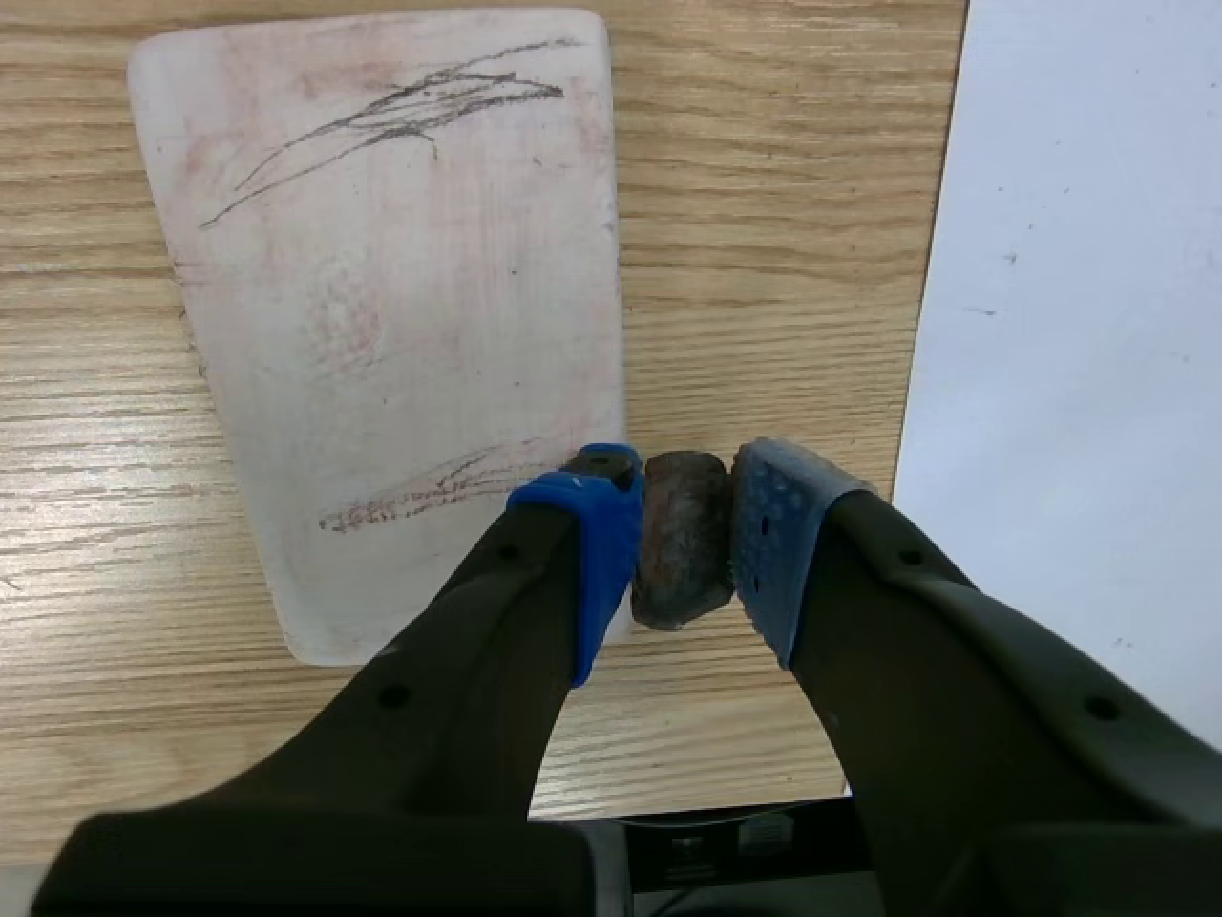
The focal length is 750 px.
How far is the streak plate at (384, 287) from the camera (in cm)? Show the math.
True size ≈ 5.7 cm
Opposite edges: (199, 352), (622, 321)
Apparent size = √((622 - 199)² + (352 - 321)²) = 424 px
Depth = focal length × true size / apparent size = 750 × 5.7 / 424 = 10.1 cm
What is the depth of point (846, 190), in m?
0.110
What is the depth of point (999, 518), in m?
0.138
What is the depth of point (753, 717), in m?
0.158
